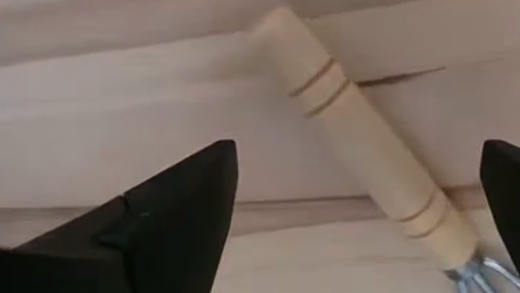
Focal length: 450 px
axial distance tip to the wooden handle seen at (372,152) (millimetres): 9
